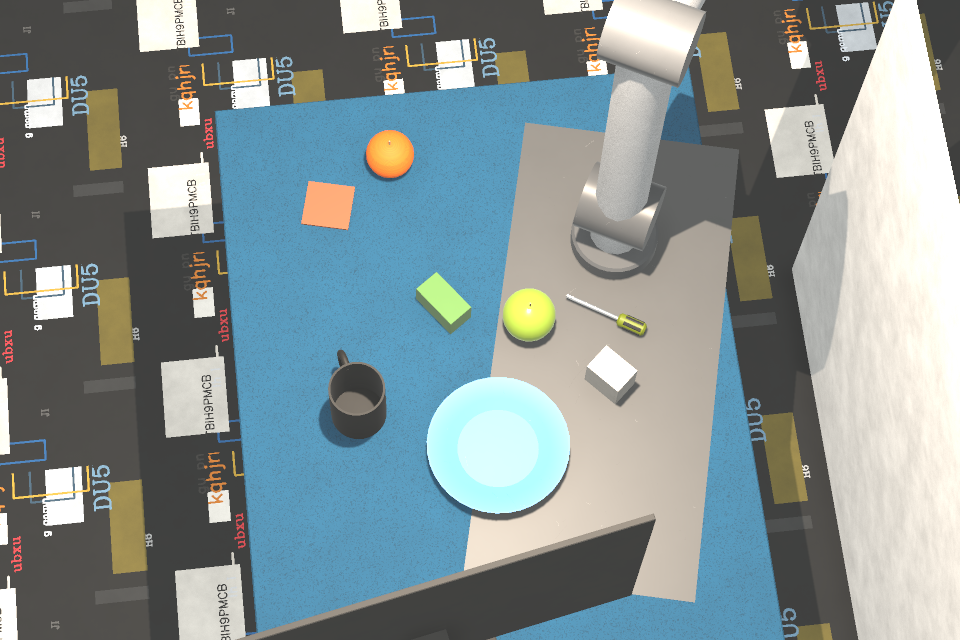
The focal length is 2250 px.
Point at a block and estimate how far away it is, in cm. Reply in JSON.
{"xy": [610, 374], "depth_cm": 314.4}
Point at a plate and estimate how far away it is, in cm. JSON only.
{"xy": [498, 445], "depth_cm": 315.4}
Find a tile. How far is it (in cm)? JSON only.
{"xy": [328, 205], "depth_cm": 328.5}
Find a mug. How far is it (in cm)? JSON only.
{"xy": [357, 398], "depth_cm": 317.6}
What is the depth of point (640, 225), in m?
3.116
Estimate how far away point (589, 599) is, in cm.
287.8
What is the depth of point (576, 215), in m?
3.139
